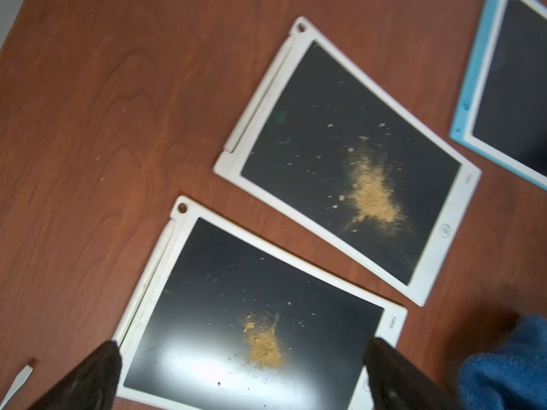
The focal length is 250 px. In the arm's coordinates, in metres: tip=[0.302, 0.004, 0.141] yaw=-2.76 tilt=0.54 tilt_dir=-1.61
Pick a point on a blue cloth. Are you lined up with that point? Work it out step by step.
Blue cloth: at (540, 381)
Going straight down, the gripper lands at: (210, 270)
Offset right in the image ≈ 0.298 m
Offset up in the image ≈ -0.100 m
Image right, in the arm's axes = (cos(yaw), sin(yaw)) = (cos(-2.76), sin(-2.76)) = (-0.928, -0.372)
Image up, in the arm's axes = (-sin(yaw), cos(yaw)) = (0.372, -0.928)
Move = offset right * image right + offset up * image up = 0.298 * (-0.928, -0.372) + (-0.100) * (0.372, -0.928) = (-0.314, -0.018) m
New position = tip + move = (0.302, 0.004) + (-0.314, -0.018) = (-0.012, -0.014) m
Length of the move = sqrt((-0.314)^2 + (-0.018)^2) = 0.315 m
Lined up (within 0.02 m)? 0.315 >= 0.02, so no
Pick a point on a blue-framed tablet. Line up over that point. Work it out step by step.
Blue-framed tablet: at (533, 116)
Going straight down, the gripper lands at: (210, 270)
Offset right in the image ≈ 0.385 m
Offset up in the image ≈ 0.151 m
Image right, in the arm's axes = (cos(yaw), sin(yaw)) = (cos(-2.76), sin(-2.76)) = (-0.928, -0.372)
Image up, in the arm's axes = (-sin(yaw), cos(yaw)) = (0.372, -0.928)
Move = offset right * image right + offset up * image up = 0.385 * (-0.928, -0.372) + 0.151 * (0.372, -0.928) = (-0.301, -0.283) m
New position = tip + move = (0.302, 0.004) + (-0.301, -0.283) = (0.001, -0.279) m
Length of the move = sqrt((-0.301)^2 + (-0.283)^2) = 0.413 m
Lined up already (within 0.02 m)? 0.413 >= 0.02, so no
